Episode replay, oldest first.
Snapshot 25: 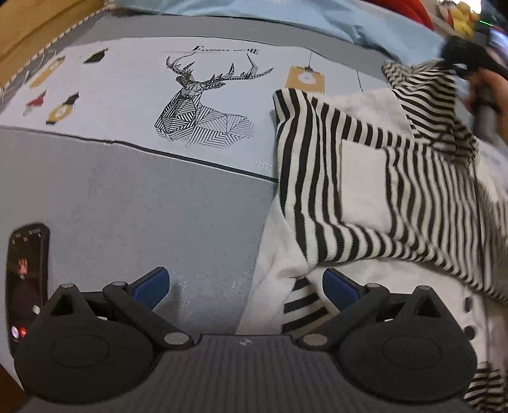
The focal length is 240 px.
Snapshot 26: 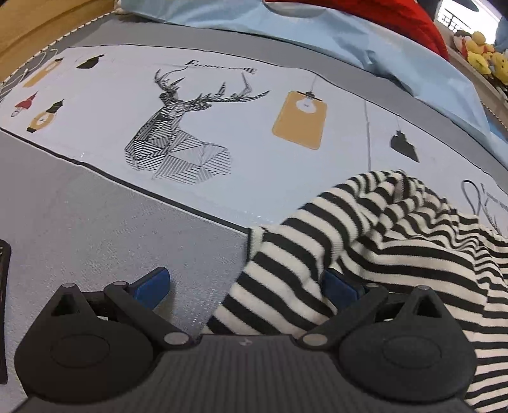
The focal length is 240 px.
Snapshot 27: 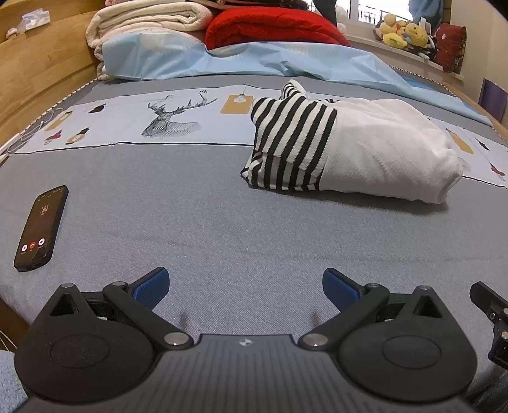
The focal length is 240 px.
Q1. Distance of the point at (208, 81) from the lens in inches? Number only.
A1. 26.1

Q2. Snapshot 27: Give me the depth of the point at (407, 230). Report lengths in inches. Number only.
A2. 9.8

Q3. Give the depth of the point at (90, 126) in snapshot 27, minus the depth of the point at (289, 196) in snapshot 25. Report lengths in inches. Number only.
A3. 11.6

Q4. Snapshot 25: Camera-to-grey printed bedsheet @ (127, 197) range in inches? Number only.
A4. 8.9

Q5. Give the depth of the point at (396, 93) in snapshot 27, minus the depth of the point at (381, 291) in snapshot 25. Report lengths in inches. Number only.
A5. 21.9

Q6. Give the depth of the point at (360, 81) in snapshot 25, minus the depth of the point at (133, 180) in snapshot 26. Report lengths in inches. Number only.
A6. 5.4

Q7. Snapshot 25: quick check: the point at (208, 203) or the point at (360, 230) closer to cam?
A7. point at (360, 230)

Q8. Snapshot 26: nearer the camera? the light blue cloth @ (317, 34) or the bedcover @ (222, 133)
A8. bedcover

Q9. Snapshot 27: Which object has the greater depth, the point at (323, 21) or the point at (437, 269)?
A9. point at (323, 21)

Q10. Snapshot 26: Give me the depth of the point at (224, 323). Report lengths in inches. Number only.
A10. 5.6

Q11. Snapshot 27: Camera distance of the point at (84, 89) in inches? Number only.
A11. 31.0

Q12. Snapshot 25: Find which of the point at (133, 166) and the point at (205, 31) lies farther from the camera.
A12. point at (205, 31)

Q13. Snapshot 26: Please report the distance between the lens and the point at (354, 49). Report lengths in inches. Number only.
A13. 16.7

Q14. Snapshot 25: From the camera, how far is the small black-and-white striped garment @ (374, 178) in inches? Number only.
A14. 8.9

